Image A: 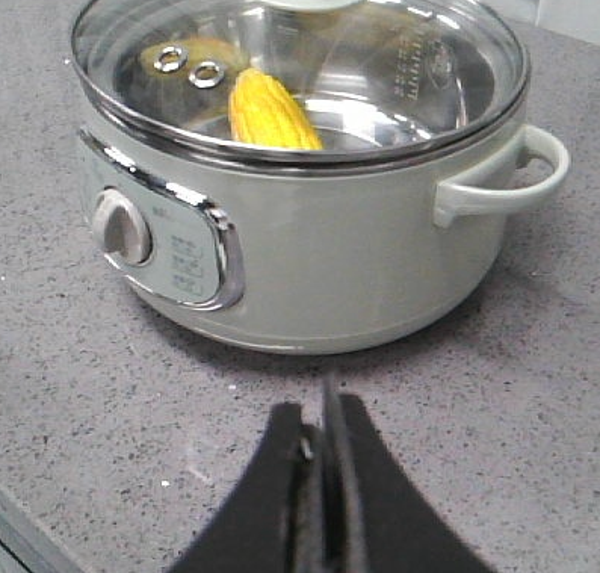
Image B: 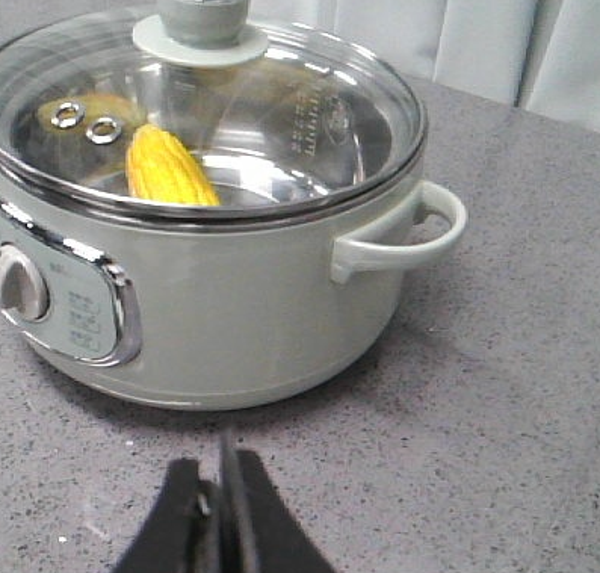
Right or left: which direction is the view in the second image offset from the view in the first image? Right
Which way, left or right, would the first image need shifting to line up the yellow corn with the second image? Left
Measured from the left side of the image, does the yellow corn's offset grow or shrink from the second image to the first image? Grow
